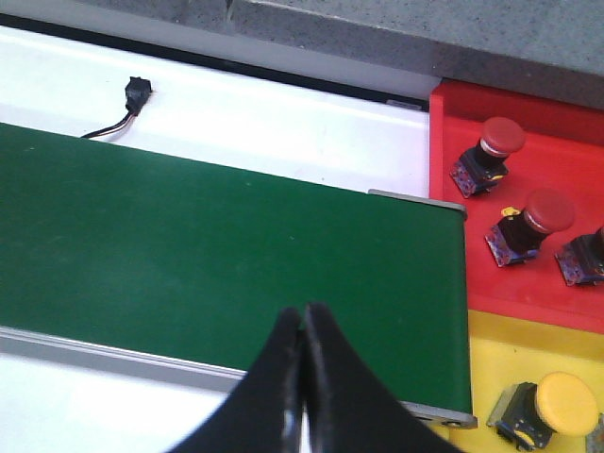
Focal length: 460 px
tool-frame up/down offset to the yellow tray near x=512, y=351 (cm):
down by 16.2
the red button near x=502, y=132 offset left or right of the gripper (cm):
right by 16.6
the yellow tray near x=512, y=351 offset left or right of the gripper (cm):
right by 16.6
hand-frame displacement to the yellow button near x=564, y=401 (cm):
right by 15.6, then down by 13.3, then forward by 12.8
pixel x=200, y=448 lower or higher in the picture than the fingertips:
lower
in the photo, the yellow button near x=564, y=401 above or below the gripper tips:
below
